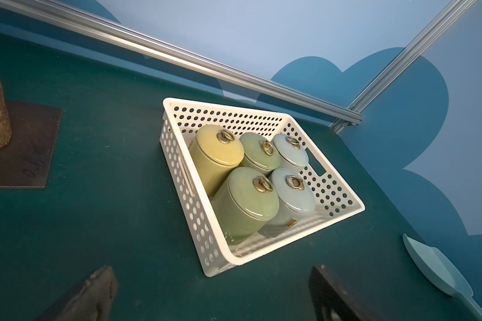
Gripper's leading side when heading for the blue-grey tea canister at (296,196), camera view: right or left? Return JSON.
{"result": "right"}
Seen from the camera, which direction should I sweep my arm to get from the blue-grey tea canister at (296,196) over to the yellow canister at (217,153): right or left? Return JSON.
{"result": "left"}
